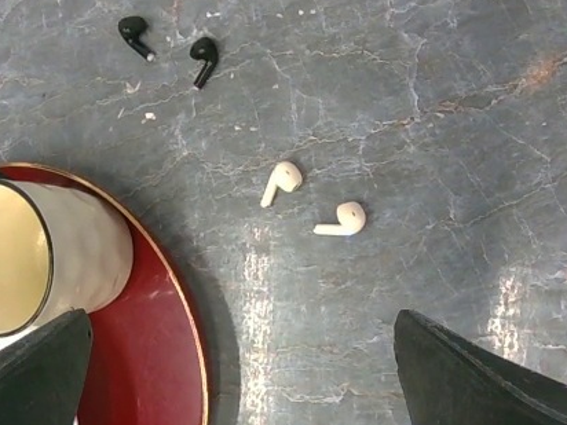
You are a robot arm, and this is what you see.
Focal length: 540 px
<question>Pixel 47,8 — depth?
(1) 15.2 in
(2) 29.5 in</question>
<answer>1</answer>
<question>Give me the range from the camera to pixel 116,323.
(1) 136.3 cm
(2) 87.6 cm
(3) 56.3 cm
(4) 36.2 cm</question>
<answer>4</answer>
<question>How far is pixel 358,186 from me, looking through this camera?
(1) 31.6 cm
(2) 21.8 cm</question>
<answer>1</answer>
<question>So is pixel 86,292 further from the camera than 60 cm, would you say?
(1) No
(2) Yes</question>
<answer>1</answer>
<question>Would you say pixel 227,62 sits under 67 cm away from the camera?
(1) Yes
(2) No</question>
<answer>1</answer>
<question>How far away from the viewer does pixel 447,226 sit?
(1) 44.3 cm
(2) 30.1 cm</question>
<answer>2</answer>
